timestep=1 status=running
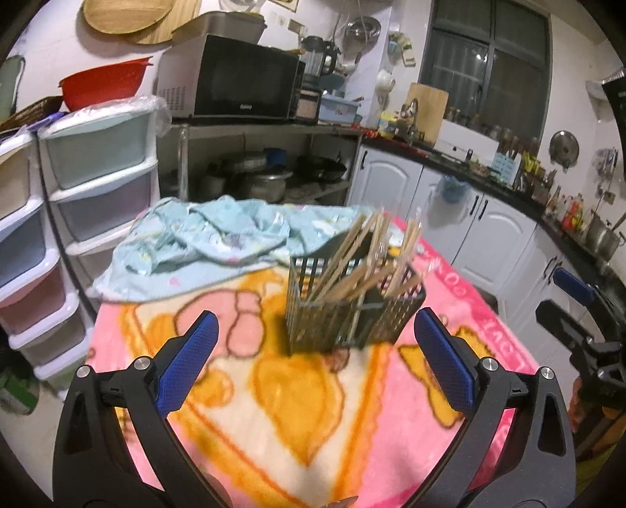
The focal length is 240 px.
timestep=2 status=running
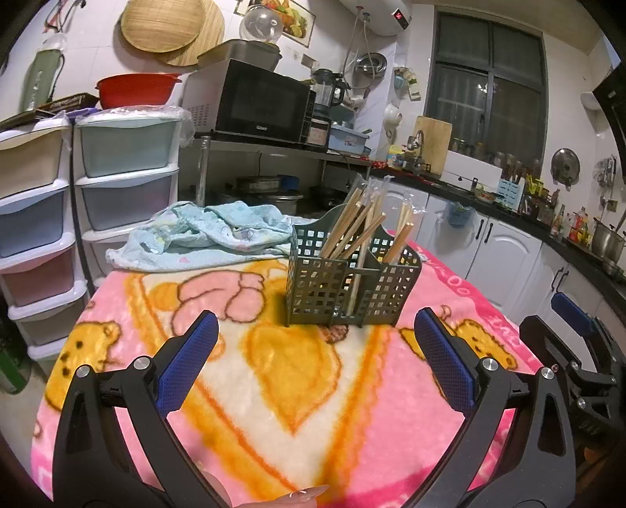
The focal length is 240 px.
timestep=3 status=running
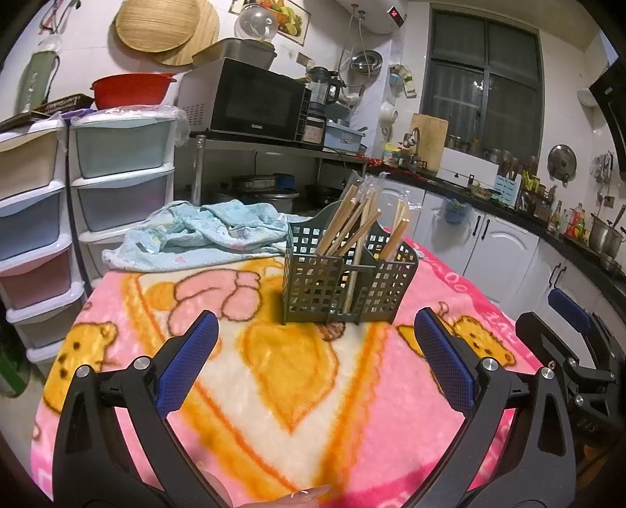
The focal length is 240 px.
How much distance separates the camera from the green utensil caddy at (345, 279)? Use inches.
The green utensil caddy at (345, 279) sits about 12.4 in away.
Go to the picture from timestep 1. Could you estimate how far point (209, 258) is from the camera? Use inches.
It's roughly 17.0 in from the lens.
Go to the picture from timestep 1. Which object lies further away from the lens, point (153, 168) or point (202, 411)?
I think point (153, 168).
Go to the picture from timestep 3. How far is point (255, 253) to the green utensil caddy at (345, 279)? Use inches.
It's about 9.1 in.
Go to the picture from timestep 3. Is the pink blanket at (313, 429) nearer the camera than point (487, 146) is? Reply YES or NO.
YES
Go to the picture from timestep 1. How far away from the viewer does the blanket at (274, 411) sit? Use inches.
The blanket at (274, 411) sits about 9.3 in away.
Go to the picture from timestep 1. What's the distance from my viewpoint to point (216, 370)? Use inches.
It's roughly 10.4 in from the lens.
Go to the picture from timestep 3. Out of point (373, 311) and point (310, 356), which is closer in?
Going with point (310, 356).
